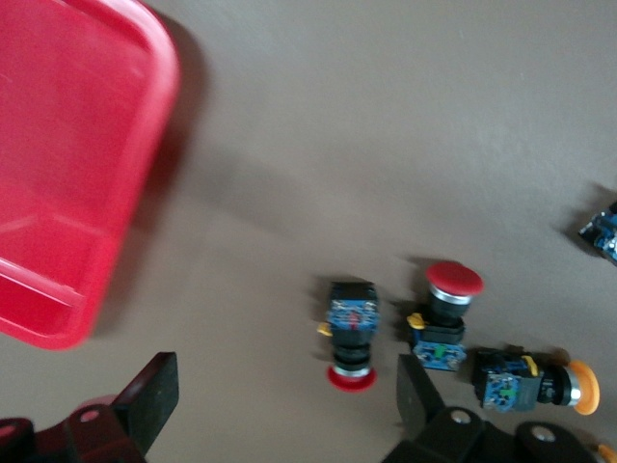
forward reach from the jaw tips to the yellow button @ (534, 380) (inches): 4
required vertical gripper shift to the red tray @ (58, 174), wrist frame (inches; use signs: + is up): 4
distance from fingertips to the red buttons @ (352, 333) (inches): 4
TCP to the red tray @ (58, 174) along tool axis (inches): 5
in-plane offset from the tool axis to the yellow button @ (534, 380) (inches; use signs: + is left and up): [-7, -2]
